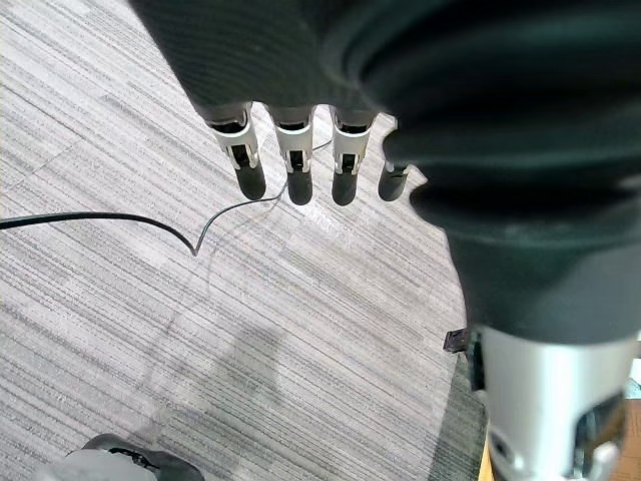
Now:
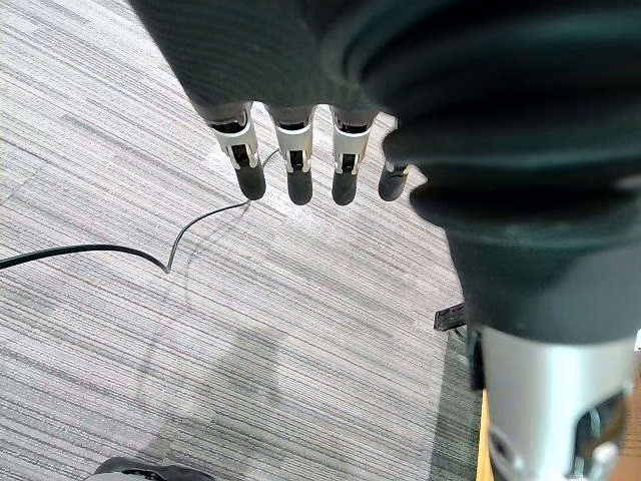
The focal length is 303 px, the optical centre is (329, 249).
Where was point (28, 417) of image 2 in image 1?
[28, 382]
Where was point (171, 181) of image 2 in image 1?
[197, 170]
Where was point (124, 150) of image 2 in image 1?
[157, 135]
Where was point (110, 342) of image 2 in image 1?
[118, 319]
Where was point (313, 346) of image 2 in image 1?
[317, 350]
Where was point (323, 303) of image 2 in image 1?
[331, 307]
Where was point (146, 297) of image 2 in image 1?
[158, 279]
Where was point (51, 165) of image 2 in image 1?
[86, 141]
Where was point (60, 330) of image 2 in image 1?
[71, 300]
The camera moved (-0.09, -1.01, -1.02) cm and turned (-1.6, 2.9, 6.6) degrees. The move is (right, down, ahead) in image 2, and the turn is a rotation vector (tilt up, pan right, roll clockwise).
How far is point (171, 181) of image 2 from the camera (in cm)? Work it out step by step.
In image 1: (197, 170)
Lens distortion: small
Corrected for the turn = (197, 170) rotated by (1.6, -2.9, -6.6) degrees = (168, 176)
Disparity in y = 176 - 181 = -5 px, too small to triangulate
Estimated depth ≈ 66.7 cm
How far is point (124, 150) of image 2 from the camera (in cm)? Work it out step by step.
In image 1: (157, 135)
Lens distortion: small
Corrected for the turn = (157, 135) rotated by (1.6, -2.9, -6.6) degrees = (121, 144)
Disparity in y = 144 - 150 = -6 px, too small to triangulate
Estimated depth ≈ 65.8 cm
